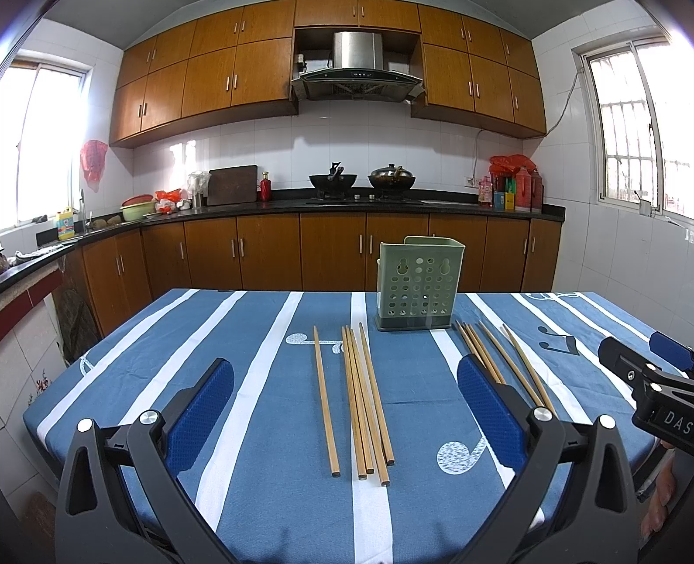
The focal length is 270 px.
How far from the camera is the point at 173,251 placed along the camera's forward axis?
58.39 inches

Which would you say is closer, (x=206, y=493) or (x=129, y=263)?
(x=206, y=493)

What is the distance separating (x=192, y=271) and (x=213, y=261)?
18.2cm

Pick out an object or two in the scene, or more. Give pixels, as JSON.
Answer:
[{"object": "table", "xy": [268, 512]}]

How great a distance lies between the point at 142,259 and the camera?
57.16 inches

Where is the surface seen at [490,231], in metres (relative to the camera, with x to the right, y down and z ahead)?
(0.935, -0.328, 1.560)

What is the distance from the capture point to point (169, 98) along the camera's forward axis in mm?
1305

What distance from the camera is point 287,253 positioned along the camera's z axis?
1.541 m

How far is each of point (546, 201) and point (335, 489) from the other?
242.1cm

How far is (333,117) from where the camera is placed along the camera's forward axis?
1.796m

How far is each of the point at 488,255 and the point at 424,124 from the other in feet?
3.777

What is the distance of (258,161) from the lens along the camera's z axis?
187.0cm

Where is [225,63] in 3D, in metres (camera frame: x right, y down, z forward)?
(-0.842, -1.519, 1.268)

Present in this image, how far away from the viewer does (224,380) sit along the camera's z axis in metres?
0.101

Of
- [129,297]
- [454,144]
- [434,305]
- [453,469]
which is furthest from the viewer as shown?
[454,144]

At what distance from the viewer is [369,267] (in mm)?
1599

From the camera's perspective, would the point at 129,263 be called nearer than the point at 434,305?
No

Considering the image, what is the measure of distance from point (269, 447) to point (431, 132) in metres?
2.263
